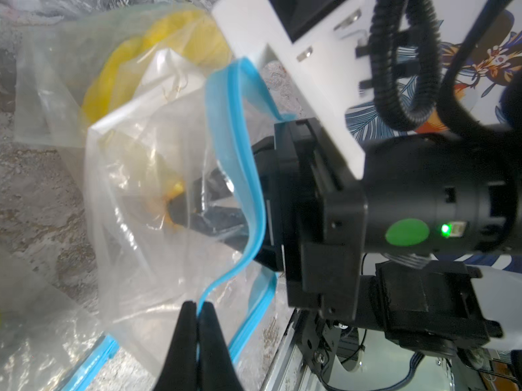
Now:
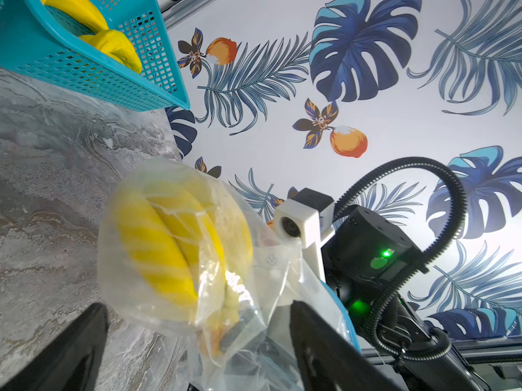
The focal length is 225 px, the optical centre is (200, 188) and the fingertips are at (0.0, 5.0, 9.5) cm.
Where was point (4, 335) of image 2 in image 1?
[27, 218]
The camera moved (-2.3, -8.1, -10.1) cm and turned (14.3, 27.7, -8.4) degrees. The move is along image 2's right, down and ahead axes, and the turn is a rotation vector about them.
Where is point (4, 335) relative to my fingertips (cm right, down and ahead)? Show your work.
In image 1: (27, 218)
Lens distortion: small
With the camera's turn undone = (27, 218) rotated by (-14.3, -27.7, 8.4) degrees = (-343, 271)
Disparity in x = -343 - 4 = -347 px
Pixels from centre = -343 - 200 = -543 px
Depth = (focal length × move right - pixels from centre × move ahead) / disparity = (225 × (-2.3) - (-543) × (-10.1)) / (-347) = (-517.5 - 5484.3) / (-347) = -6001.8 / (-347) = 17.3 cm
Right of the camera ≈ -15.1 cm
Down from the camera ≈ 10.7 cm
From the fingertips = (right, down, depth) - fingertips = (-15.1, 10.7, 17.3) - (0.0, 5.0, 9.5) = (-15.1, 5.7, 7.8) cm
Would the fingertips close on that exact spot? no
